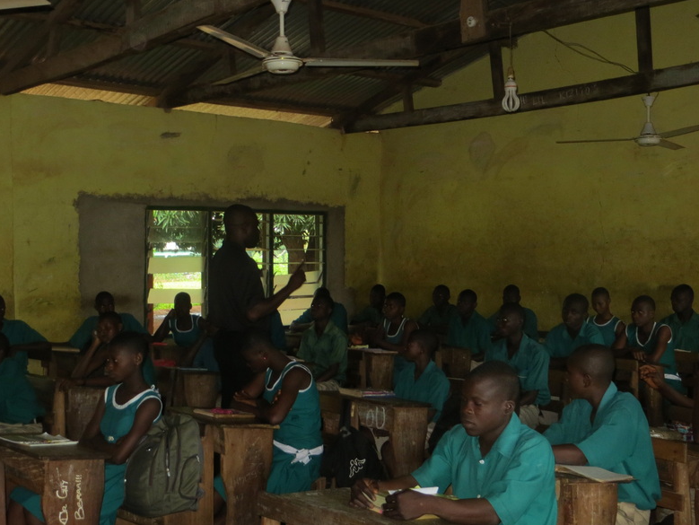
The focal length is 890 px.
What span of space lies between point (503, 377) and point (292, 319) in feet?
25.4

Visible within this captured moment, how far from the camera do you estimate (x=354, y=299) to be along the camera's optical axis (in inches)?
445

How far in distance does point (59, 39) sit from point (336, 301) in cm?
492

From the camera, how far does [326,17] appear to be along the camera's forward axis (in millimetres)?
8762

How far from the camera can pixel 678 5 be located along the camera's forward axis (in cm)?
909

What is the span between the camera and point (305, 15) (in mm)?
8527

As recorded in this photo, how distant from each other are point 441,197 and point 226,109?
9.31 ft

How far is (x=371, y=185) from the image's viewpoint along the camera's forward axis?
1153 cm

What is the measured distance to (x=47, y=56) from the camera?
7481 millimetres

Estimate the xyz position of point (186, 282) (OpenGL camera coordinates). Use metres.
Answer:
(-1.77, -0.21, -9.63)

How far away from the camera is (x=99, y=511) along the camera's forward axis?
11.4ft

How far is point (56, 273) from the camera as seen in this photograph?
8.57 meters

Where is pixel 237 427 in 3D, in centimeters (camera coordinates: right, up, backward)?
(-53, -78, -420)

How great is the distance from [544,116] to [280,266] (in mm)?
3454

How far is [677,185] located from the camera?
9145 millimetres

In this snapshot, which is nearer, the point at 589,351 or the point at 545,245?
the point at 589,351

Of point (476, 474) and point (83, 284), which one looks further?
point (83, 284)

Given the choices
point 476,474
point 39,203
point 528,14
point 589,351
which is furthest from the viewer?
point 39,203

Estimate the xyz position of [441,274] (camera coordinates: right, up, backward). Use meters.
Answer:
(1.14, -0.14, -11.05)

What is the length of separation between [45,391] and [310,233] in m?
5.31

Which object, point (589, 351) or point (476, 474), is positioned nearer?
point (476, 474)

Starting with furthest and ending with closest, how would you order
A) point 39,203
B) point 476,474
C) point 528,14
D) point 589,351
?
1. point 39,203
2. point 528,14
3. point 589,351
4. point 476,474

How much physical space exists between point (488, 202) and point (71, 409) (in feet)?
22.1
